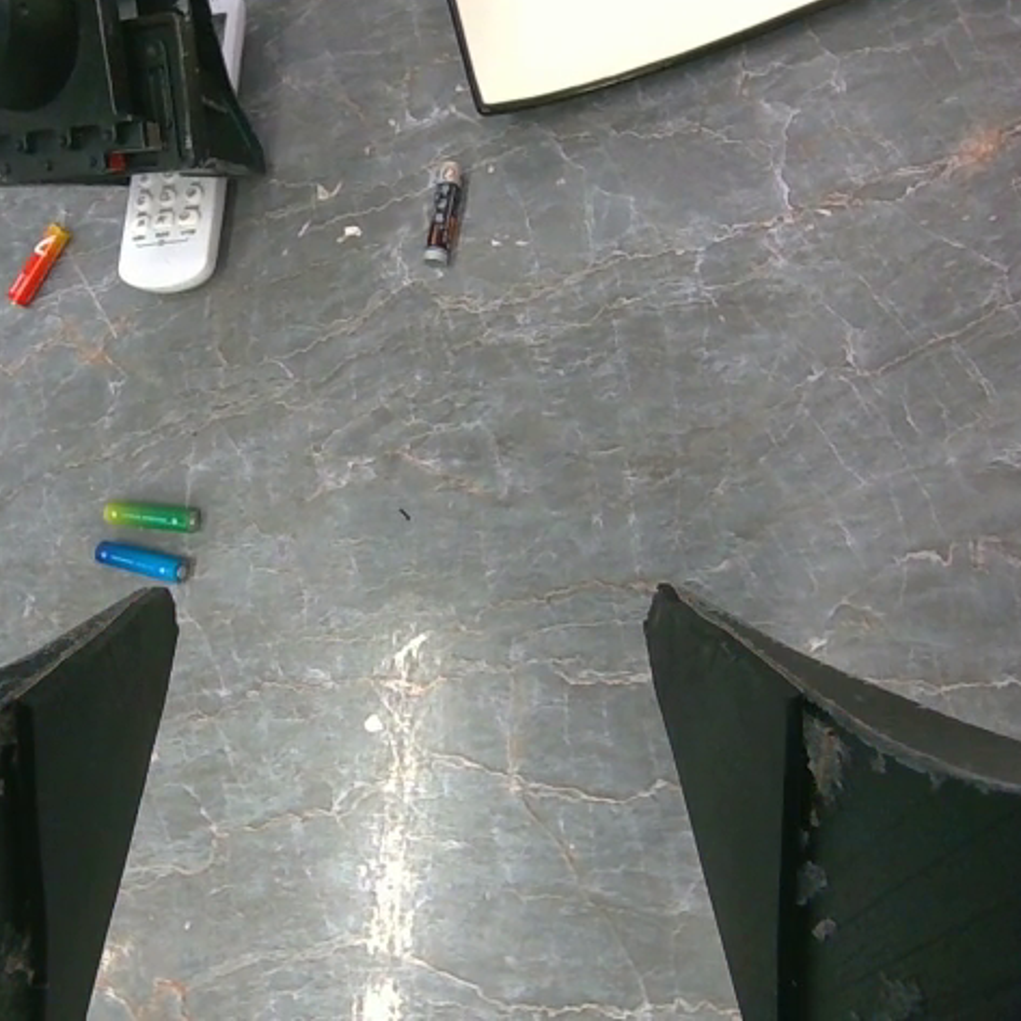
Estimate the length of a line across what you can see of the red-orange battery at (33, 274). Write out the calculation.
Physical size ≈ 4.3 cm
Edge pixels: (16, 303), (62, 227)
Size in pixels = √((62 − 16)² + (303 − 227)²) = 89 px
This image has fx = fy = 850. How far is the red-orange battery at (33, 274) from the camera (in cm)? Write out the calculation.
Distance = focal length × physical size ÷ size in pixels = 850 × 4.3 ÷ 89 = 41.1 cm
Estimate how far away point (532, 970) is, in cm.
28.3
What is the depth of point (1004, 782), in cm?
6.5
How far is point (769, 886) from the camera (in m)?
0.101
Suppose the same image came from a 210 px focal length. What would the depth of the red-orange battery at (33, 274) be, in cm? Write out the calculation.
Distance = focal length × physical size ÷ size in pixels = 210 × 4.3 ÷ 89 = 10.1 cm
